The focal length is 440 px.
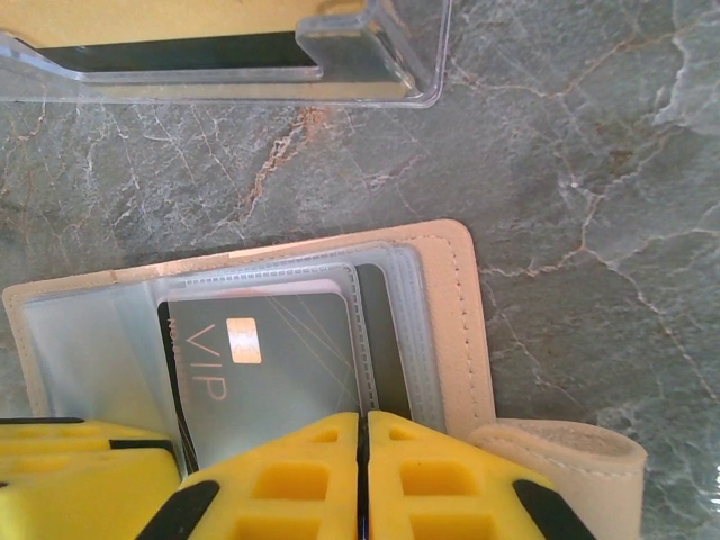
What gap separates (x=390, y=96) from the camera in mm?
86

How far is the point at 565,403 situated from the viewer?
83mm

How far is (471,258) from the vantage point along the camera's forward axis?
0.280 feet

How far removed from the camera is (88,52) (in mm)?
94

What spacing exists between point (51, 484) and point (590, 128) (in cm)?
12.1

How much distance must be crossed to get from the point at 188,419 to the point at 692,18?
13.4 cm

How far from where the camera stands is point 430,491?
0.234ft

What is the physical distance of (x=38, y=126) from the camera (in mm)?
135

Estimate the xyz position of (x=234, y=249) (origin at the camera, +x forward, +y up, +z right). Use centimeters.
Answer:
(11.0, 0.4, -3.3)

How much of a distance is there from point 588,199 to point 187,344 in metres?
0.10

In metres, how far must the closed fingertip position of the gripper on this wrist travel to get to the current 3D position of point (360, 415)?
0.004

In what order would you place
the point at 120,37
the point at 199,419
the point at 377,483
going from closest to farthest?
the point at 377,483 → the point at 120,37 → the point at 199,419

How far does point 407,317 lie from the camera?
0.296 ft

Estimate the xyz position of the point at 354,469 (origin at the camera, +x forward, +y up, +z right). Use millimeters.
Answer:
(67, -31, -1)

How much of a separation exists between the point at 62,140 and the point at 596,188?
0.475 ft

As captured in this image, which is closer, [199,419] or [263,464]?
[263,464]

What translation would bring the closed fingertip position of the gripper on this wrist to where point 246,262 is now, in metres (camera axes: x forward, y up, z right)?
(0.012, 0.036, -0.029)

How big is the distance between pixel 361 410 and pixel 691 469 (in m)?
0.06

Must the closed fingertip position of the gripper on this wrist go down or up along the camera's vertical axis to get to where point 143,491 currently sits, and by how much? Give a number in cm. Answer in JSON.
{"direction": "down", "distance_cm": 1.8}

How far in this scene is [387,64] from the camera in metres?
0.07

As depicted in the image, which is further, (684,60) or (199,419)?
(199,419)

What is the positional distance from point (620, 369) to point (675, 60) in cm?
5.1

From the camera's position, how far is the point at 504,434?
8.3 cm

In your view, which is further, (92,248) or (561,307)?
(92,248)

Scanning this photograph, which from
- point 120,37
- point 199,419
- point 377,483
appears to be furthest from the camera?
point 199,419

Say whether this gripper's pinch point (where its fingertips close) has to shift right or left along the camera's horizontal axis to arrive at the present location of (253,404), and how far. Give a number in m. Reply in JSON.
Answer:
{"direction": "left", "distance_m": 0.027}

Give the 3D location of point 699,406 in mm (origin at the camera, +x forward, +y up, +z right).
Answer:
(74, -24, 57)
